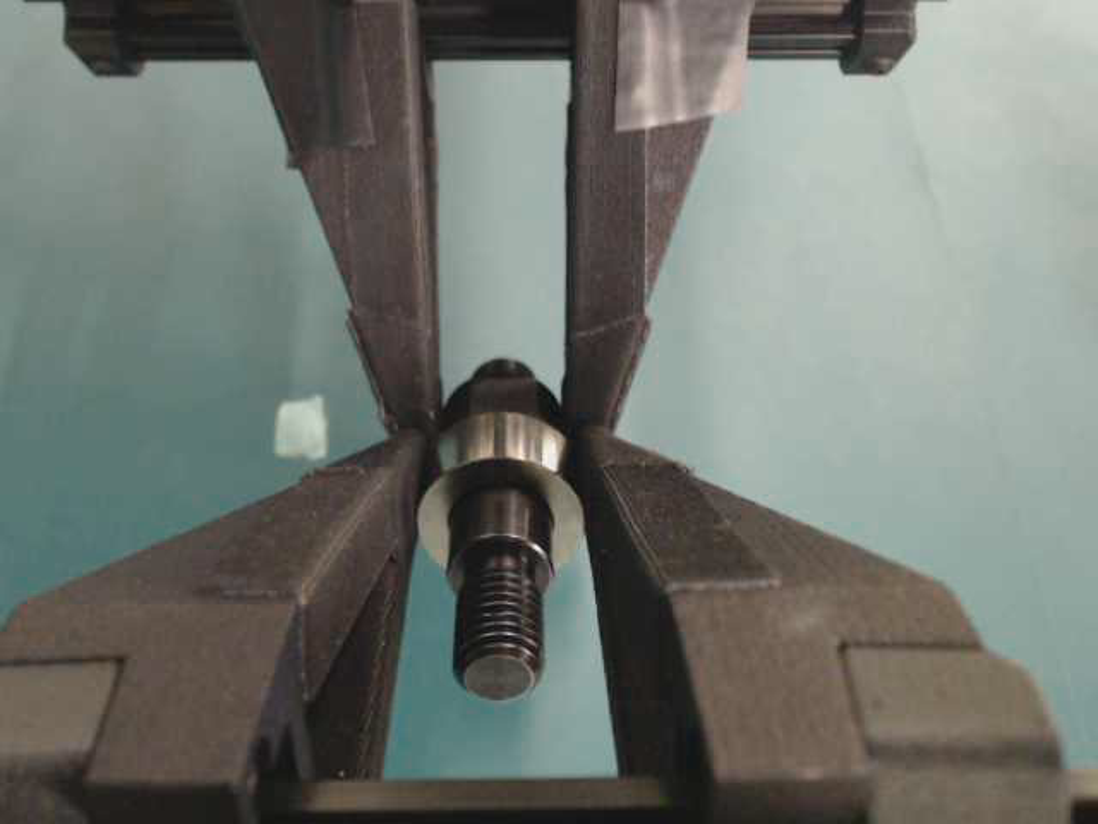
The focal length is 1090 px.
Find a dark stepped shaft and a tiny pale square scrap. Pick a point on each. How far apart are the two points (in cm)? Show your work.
Dark stepped shaft: at (501, 603), depth ≈ 14.7 cm
Tiny pale square scrap: at (301, 428), depth ≈ 26.5 cm
Gap in the image plane ≈ 5.6 cm
Depth gap = 26.5 − 14.7 = 11.8 cm
Total distance = √(gap in the image plane² + depth gap²) = √(5.6² + 11.8²) = 13.1 cm
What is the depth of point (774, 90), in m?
0.362
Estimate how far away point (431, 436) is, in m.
0.175
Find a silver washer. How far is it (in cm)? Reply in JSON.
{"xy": [436, 519], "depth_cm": 16.4}
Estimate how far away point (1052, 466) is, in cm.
29.5
